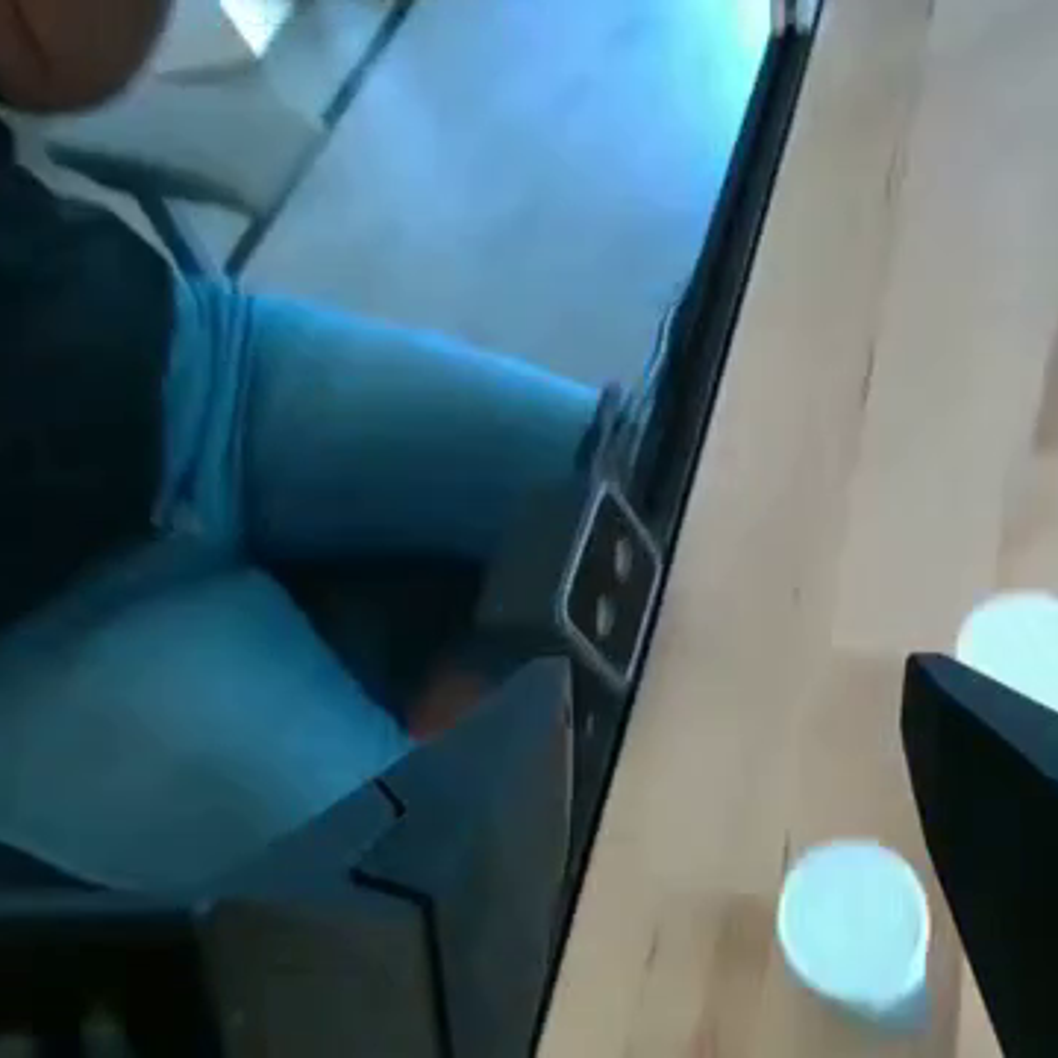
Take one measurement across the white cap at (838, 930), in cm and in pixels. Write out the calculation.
Real size ~ 2.5 cm
Endpoints: (776, 925), (925, 938)
Size in the image = sqrt((925 - 776)**2 + (938 - 925)**2) = 150 px
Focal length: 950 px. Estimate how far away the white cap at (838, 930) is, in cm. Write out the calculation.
Distance from the camera = focal length * real size / size in the image = 950 * 2.5 / 150 = 15.8 cm
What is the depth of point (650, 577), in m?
0.27
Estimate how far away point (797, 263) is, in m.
0.35
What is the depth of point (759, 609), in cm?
27.5
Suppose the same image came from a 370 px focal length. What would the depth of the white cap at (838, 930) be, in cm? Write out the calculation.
Distance from the camera = focal length * real size / size in the image = 370 * 2.5 / 150 = 6.2 cm
